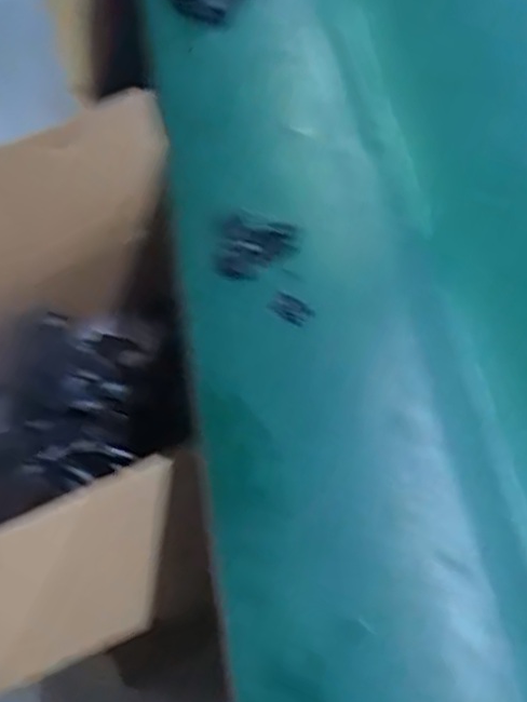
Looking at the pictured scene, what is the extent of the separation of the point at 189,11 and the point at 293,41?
0.592 ft

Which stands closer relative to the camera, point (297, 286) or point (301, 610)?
point (301, 610)

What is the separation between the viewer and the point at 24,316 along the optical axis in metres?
1.142

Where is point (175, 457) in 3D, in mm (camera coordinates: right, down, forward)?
(-100, 121, 875)

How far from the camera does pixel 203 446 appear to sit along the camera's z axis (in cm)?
83.4

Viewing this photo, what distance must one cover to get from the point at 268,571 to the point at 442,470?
206 millimetres

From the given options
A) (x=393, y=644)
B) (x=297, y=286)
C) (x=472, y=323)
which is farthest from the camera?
(x=472, y=323)

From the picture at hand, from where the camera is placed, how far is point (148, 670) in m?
1.201

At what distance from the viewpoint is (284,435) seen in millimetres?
834

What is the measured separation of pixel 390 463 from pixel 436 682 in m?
0.223

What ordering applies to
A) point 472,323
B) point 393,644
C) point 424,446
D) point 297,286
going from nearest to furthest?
point 393,644 < point 424,446 < point 297,286 < point 472,323

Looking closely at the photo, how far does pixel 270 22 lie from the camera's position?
4.550 feet

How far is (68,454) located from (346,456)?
39.2cm

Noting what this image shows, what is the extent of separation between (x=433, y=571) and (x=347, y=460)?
0.143 m

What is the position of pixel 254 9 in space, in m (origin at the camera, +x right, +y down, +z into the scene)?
(-0.022, -0.549, 1.387)

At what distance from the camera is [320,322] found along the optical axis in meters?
0.920

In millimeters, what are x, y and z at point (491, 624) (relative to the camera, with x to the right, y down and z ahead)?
(207, 250, 708)

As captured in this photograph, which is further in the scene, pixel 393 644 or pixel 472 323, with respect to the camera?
pixel 472 323

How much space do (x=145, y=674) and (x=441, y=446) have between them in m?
0.678

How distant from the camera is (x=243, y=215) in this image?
40.62 inches

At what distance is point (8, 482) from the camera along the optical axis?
993mm

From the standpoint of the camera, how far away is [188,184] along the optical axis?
1087 millimetres

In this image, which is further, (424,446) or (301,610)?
(424,446)
